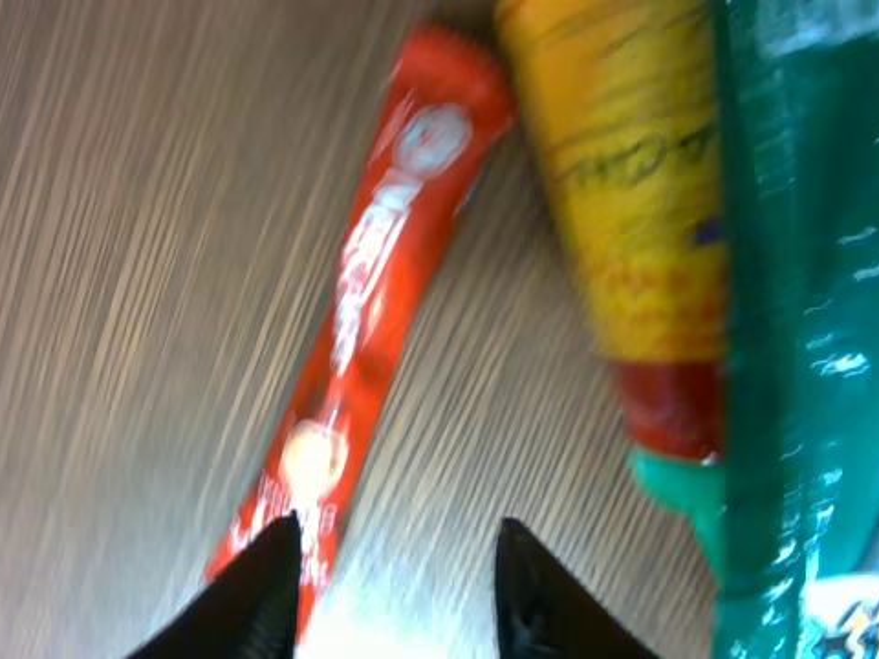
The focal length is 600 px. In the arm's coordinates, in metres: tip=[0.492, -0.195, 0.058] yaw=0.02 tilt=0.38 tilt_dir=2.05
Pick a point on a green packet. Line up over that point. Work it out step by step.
Green packet: pixel (852, 74)
Where the gripper would land: (440, 437)
Offset right in the picture ≈ 0.066 m
Offset up in the picture ≈ 0.074 m
Picture right, in the arm's axes = (cos(yaw), sin(yaw)) = (cos(0.02), sin(0.02)) = (1.000, 0.020)
Picture up, in the arm's axes = (-sin(yaw), cos(yaw)) = (-0.020, 1.000)
Move = offset right * picture right + offset up * picture up = 0.066 * (1.000, 0.020) + 0.074 * (-0.020, 1.000) = (0.065, 0.075) m
Target = tip + move = (0.492, -0.195) + (0.065, 0.075) = (0.557, -0.120) m
Length of the move = sqrt(0.065^2 + 0.075^2) = 0.099 m
Lined up already (within 0.02 m)? 0.099 >= 0.02, so no
